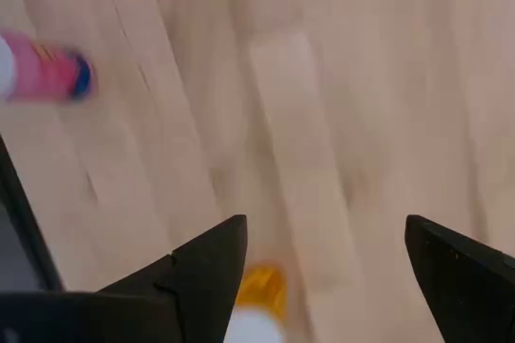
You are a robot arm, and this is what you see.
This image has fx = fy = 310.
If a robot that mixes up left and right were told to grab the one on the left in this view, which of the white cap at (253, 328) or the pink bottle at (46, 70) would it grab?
the white cap

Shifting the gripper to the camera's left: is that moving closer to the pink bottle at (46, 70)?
yes

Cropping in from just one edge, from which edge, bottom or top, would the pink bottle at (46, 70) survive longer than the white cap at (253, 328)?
bottom

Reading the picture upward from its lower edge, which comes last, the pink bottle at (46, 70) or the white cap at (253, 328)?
the pink bottle

